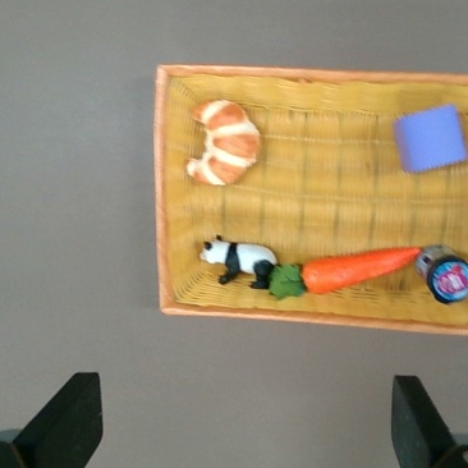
lateral delta fingertips to the tray near (171, 200)
A) 11.4cm to the right B) 11.4cm to the left
B
gripper pushed 20cm where it points... still short of the tray near (171, 200)?
A) Yes B) No
A
